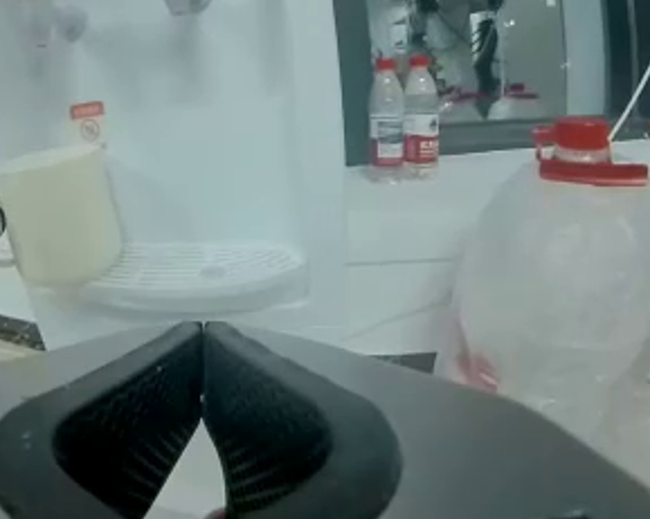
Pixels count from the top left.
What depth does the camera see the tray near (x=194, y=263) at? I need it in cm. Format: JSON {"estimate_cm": 24.8}
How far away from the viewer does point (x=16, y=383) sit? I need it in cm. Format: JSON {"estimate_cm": 5.8}
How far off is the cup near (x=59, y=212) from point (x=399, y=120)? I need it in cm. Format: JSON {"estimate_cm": 57.0}
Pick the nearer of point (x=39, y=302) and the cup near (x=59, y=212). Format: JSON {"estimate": "cup near (x=59, y=212)"}
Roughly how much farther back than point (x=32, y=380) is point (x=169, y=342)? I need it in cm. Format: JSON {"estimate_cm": 3.3}
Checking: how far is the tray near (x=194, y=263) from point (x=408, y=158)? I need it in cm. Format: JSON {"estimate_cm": 50.1}
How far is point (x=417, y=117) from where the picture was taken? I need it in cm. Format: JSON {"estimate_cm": 59.9}
